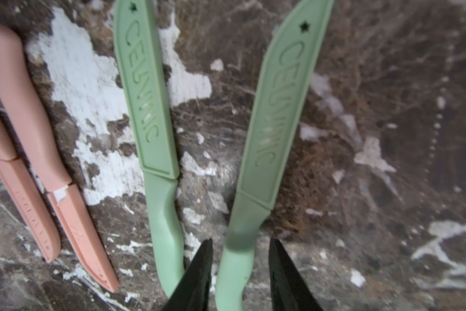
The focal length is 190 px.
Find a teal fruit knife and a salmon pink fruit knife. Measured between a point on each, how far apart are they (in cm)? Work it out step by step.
Teal fruit knife: pixel (292, 54), depth ≈ 7.2 cm
Salmon pink fruit knife: pixel (58, 183), depth ≈ 11.6 cm
Offset across the image ≈ 14.4 cm
Depth offset = 11.6 - 7.2 = 4.4 cm
Distance = √(offset across the image² + depth offset²) = √(14.4² + 4.4²) = 15.1 cm
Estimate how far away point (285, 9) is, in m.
0.070
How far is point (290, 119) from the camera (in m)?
0.079
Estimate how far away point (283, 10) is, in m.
0.071
